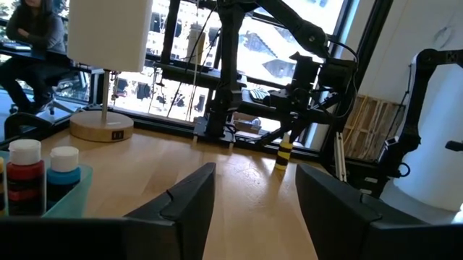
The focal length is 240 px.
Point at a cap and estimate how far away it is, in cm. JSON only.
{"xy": [24, 147], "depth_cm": 26.1}
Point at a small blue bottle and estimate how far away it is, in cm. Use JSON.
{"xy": [63, 172], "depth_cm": 26.9}
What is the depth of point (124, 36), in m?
0.489
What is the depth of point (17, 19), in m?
2.057
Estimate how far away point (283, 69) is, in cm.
331.6
